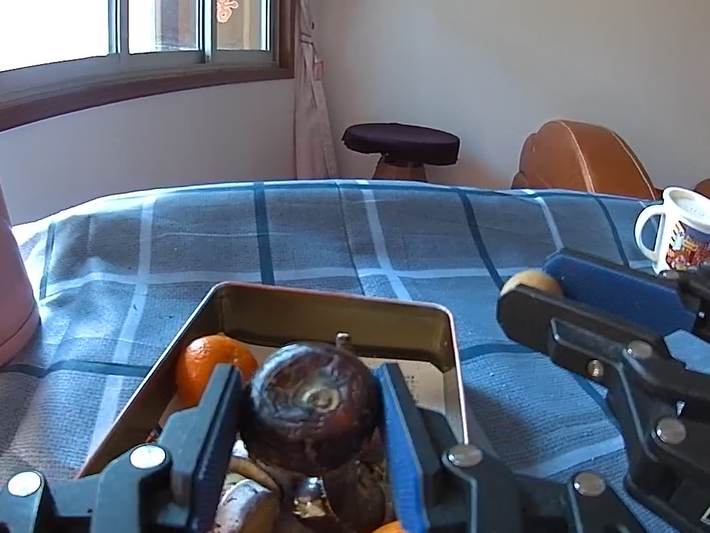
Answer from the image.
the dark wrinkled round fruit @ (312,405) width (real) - 3 centimetres
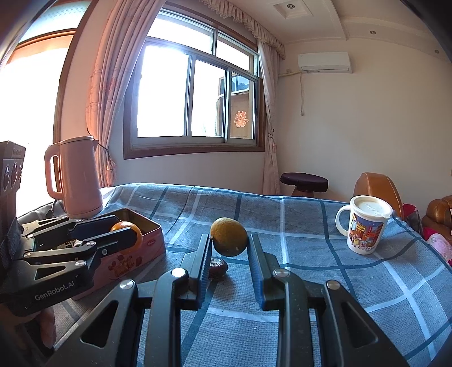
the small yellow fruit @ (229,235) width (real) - 2 centimetres
